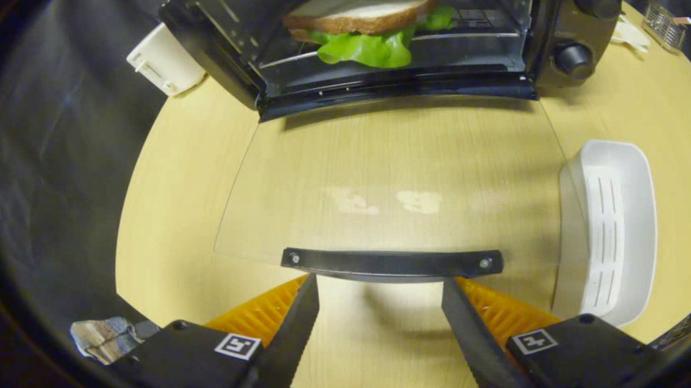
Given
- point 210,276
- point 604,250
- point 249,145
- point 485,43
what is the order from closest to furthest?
point 604,250 < point 485,43 < point 210,276 < point 249,145

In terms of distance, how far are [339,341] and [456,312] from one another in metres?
0.11

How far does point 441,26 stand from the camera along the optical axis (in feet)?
0.48

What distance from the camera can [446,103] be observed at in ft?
0.72

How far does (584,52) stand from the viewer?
10.5cm

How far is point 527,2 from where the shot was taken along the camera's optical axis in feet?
0.34

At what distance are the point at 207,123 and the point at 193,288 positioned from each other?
252 mm

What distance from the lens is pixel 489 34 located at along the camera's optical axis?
143 mm

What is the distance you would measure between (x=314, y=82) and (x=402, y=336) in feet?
0.85

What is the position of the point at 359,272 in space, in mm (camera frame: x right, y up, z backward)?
(8, -58, -164)

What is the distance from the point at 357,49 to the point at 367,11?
0.04m

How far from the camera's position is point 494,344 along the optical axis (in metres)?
0.07

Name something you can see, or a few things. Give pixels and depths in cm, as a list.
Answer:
- sandwich [366,23]: 13.9 cm
- light wood-grain tabletop [184,213]: 28.4 cm

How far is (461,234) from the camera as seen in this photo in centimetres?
17.8

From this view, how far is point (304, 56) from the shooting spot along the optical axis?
197 mm

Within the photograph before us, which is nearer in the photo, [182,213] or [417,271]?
[417,271]

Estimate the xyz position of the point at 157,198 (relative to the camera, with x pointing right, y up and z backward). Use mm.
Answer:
(-278, -14, -317)

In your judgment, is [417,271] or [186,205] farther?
[186,205]
